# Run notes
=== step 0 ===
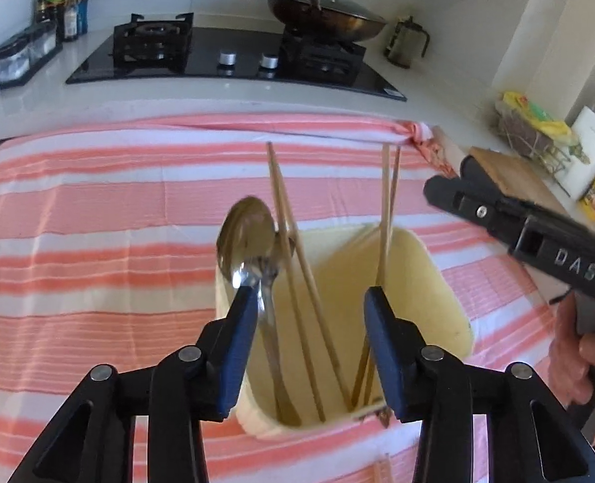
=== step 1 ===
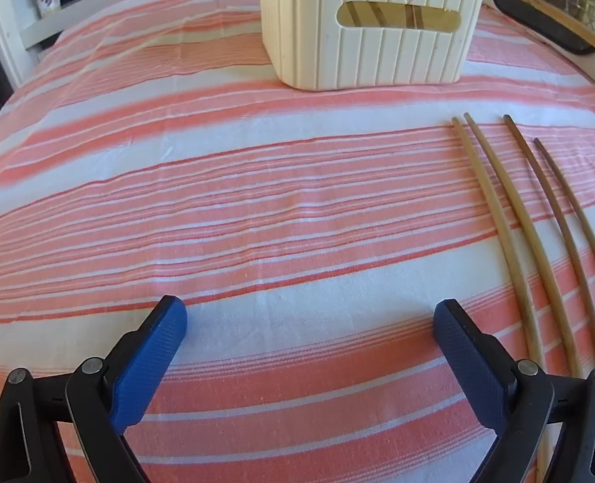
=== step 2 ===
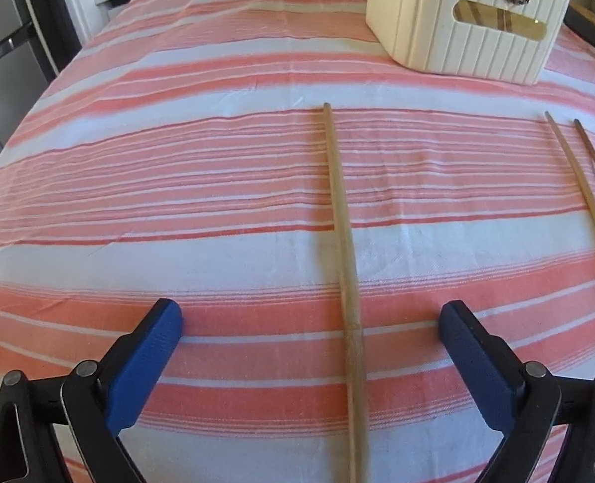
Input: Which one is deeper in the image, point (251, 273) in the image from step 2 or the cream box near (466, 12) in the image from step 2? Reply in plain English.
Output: Farther: the cream box near (466, 12) in the image from step 2
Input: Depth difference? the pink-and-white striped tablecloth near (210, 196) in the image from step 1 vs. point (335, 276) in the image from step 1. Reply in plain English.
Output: That's about 22 mm.
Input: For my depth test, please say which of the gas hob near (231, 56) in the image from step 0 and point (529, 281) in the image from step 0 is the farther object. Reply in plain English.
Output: It would be the gas hob near (231, 56) in the image from step 0.
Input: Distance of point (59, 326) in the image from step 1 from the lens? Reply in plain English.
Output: Maybe 106 mm.
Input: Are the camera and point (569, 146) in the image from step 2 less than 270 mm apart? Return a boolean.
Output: True
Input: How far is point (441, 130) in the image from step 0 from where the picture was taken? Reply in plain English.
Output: 594 mm.
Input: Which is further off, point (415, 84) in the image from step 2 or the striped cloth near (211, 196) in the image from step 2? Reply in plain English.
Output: Point (415, 84) in the image from step 2, it's more distant.
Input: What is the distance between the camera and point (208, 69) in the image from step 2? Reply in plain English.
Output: It's roughly 198 mm from the lens.
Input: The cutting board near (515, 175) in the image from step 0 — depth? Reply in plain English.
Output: It's roughly 508 mm from the lens.
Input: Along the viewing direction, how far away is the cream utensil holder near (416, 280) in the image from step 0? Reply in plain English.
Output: Its depth is about 235 mm.
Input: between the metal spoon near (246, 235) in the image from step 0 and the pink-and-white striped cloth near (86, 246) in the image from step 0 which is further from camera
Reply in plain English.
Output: The pink-and-white striped cloth, I'd say.
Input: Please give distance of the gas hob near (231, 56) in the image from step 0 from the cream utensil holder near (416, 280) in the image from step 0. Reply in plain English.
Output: I'd say 536 mm.
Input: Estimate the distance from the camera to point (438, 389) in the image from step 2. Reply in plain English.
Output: Close to 94 mm.
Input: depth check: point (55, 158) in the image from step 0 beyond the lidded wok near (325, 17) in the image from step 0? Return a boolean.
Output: False
